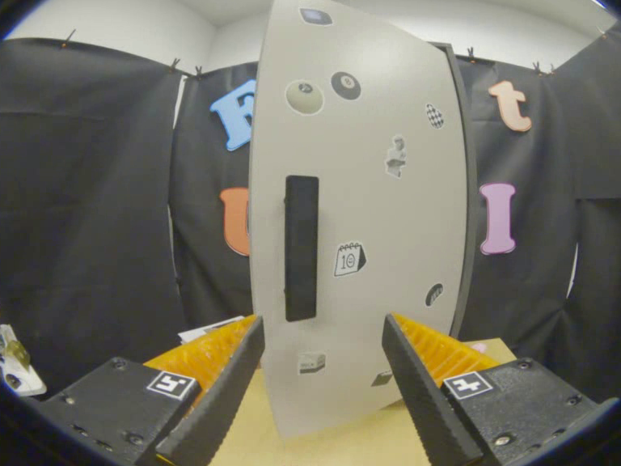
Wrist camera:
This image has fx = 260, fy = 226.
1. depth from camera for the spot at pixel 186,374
From where the picture was taken, the spot at pixel 186,374 is about 8.6 cm away.
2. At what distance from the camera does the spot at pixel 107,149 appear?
Relative to the camera, the spot at pixel 107,149 sits at a depth of 78.2 cm.
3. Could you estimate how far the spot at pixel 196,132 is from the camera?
Along the camera's viewing axis, the spot at pixel 196,132 is 107.1 cm out.
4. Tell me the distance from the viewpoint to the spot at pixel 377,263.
From where the picture was taken, the spot at pixel 377,263 is about 31.0 cm away.
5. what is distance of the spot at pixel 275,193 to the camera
As far as I can tell, the spot at pixel 275,193 is 24.2 cm from the camera.
